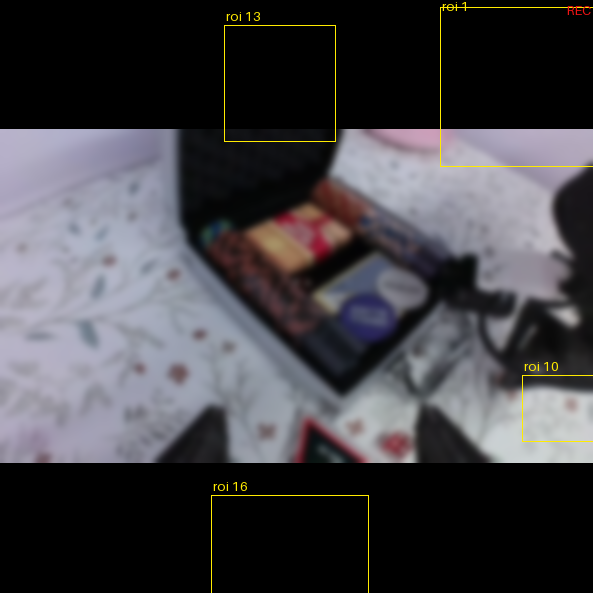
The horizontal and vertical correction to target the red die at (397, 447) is 52 mm right and 125 mm down.
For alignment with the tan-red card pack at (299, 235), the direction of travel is left.
